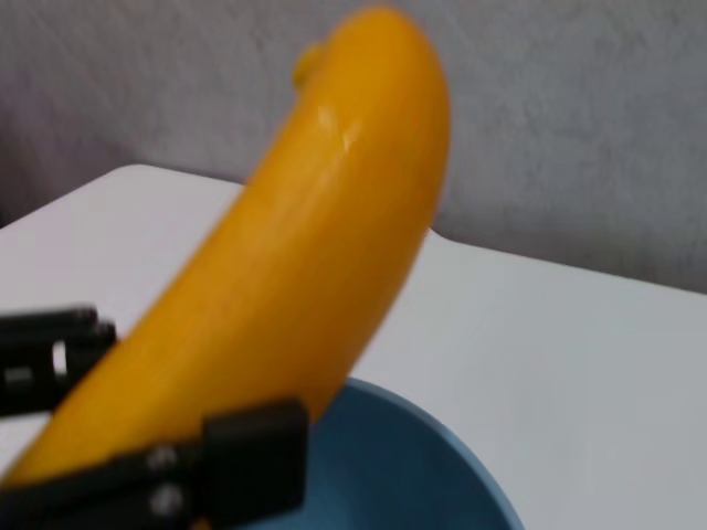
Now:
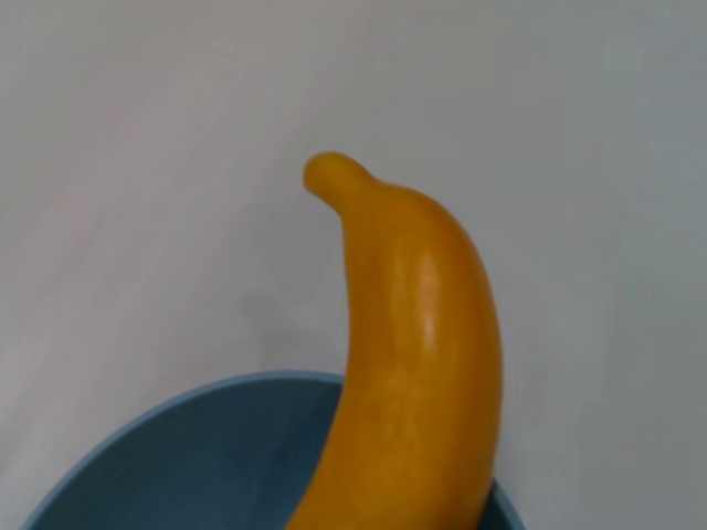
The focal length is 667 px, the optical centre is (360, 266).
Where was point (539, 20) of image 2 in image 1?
[663, 330]
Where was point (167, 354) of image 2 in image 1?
out of view
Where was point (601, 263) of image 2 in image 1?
out of view
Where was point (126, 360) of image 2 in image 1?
out of view
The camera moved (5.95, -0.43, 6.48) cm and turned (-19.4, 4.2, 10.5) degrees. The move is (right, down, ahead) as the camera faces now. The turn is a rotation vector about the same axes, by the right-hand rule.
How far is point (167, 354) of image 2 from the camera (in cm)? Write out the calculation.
Same point in image 1: out of view, so can't triangulate
Depth ~ 29.7 cm
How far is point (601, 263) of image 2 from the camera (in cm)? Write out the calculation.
Same point in image 1: out of view, so can't triangulate
Depth ~ 28.8 cm
